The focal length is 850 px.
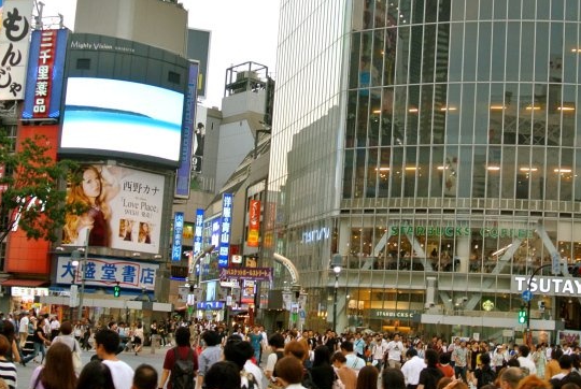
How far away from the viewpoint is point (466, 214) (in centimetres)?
5372

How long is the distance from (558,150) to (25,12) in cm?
4091

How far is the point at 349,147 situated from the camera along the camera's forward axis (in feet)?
192

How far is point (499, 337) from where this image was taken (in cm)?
5062

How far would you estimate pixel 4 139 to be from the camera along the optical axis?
4158 centimetres

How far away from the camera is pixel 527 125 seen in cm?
5375

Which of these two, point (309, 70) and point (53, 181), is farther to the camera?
point (309, 70)

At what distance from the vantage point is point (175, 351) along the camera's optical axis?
41.4 feet

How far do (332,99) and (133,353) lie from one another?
2694 centimetres

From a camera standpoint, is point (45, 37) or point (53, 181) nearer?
point (53, 181)

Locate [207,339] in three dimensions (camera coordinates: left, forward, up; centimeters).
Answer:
(119, 1224, -208)

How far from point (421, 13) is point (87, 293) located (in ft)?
102

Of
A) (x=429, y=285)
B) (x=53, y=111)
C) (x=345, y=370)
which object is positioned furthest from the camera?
(x=53, y=111)

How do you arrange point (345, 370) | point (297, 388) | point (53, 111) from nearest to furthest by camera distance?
1. point (297, 388)
2. point (345, 370)
3. point (53, 111)

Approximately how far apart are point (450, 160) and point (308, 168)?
47.1 feet

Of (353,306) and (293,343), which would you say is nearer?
(293,343)

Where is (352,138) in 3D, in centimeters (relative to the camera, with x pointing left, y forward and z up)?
(-426, 5857, 385)

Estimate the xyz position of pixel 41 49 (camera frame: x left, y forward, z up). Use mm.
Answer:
(18918, 67373, 10969)

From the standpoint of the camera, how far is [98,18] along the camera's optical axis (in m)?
72.8

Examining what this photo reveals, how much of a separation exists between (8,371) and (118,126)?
57.0 metres

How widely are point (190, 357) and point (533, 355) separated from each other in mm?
16367

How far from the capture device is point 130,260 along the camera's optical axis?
6619 centimetres

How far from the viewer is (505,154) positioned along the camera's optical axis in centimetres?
5388
